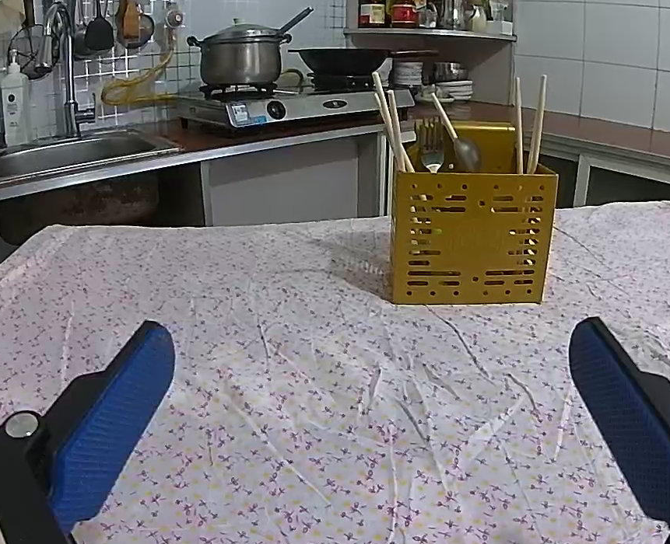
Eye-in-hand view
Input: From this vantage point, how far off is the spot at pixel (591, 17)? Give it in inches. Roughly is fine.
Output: 61 in
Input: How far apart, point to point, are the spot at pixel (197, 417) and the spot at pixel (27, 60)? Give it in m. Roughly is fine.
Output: 1.37 m
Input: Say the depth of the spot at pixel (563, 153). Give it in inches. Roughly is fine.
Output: 51 in
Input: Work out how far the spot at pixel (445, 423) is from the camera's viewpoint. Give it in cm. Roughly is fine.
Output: 31 cm
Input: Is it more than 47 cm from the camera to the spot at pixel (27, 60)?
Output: Yes
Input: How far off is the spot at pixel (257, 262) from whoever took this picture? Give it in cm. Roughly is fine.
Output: 55 cm
